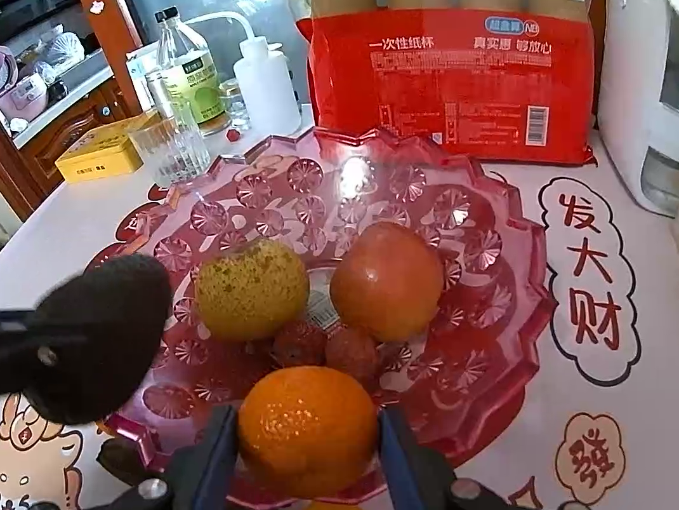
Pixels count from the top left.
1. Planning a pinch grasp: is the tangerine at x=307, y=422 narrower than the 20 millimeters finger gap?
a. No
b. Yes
a. No
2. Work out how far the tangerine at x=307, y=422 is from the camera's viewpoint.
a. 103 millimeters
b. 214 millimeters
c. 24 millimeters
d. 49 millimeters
a. 103 millimeters
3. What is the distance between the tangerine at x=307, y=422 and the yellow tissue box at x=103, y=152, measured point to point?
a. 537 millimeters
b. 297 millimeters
a. 537 millimeters
